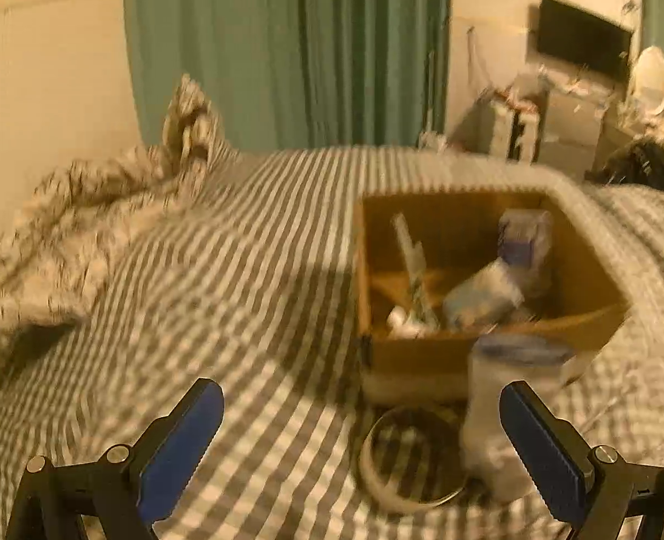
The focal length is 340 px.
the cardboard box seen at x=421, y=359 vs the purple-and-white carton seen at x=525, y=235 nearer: the cardboard box
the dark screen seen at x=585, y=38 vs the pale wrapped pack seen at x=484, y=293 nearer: the pale wrapped pack
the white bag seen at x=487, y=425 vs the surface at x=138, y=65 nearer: the white bag seen at x=487, y=425
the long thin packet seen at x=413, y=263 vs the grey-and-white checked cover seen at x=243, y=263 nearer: the long thin packet
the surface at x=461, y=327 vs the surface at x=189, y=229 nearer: the surface at x=461, y=327
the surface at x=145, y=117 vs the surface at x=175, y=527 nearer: the surface at x=175, y=527
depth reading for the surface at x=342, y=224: 0.470 meters
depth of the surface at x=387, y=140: 2.181 meters
